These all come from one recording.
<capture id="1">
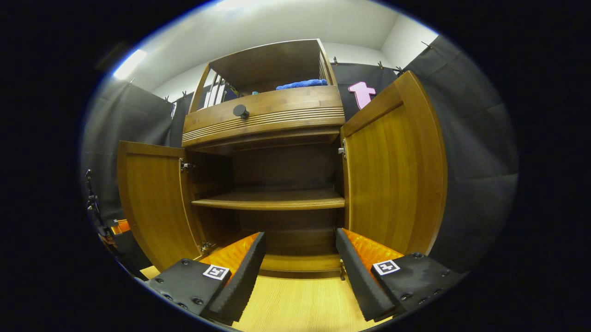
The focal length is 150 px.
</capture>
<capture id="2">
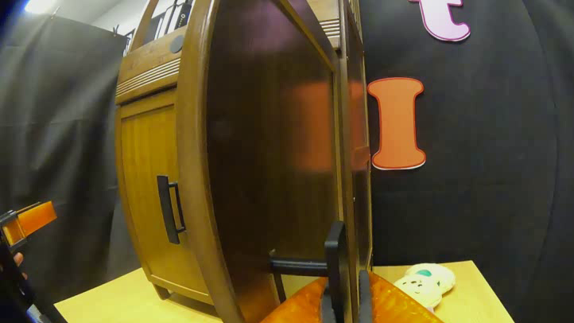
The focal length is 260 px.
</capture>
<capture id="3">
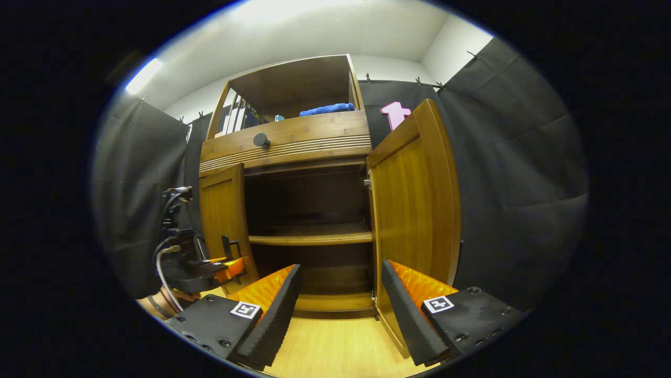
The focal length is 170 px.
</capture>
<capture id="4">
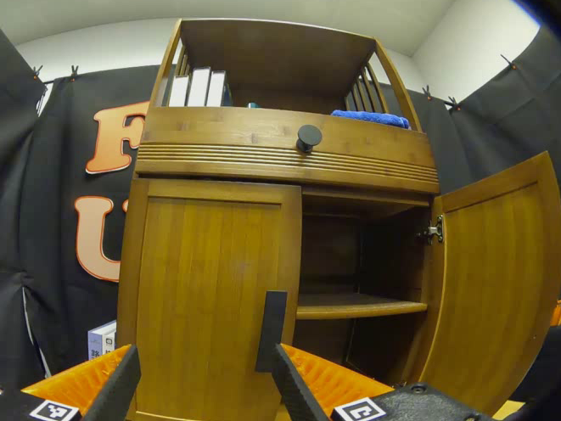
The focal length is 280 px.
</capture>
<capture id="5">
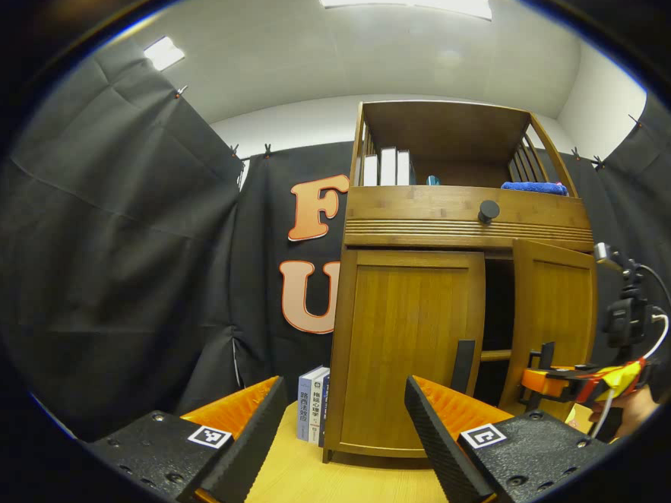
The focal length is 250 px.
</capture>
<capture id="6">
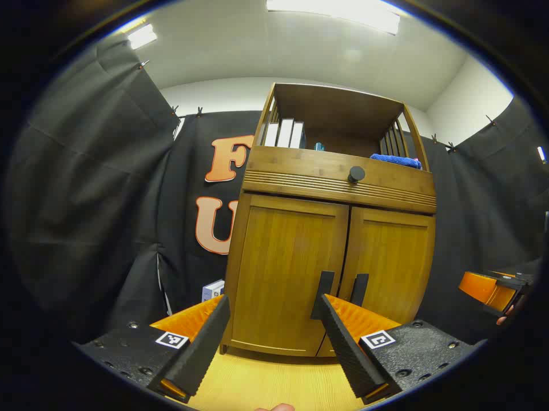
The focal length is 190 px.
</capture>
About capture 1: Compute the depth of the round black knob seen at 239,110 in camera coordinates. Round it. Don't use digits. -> thirty-nine centimetres
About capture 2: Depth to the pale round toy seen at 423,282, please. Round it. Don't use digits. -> fifty-one centimetres
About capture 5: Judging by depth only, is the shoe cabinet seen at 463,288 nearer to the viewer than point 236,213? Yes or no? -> yes
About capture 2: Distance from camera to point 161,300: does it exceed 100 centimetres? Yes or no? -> no
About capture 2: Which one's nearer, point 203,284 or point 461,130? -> point 203,284
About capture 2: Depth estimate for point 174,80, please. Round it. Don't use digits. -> forty-seven centimetres
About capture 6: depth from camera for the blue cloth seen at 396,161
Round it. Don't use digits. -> forty-six centimetres
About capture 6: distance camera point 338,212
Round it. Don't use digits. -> forty-three centimetres
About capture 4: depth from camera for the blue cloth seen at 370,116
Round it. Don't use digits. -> fifty-two centimetres
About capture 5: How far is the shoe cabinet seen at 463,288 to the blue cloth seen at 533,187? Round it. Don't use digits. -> thirty-four centimetres
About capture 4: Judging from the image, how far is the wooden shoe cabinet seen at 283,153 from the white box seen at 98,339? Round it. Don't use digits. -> fifty-six centimetres
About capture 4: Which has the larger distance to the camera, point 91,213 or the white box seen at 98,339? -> point 91,213
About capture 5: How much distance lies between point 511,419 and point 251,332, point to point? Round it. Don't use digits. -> one hundred eight centimetres
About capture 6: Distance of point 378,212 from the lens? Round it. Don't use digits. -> forty-one centimetres
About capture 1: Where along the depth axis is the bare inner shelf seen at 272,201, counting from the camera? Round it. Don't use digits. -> forty-nine centimetres
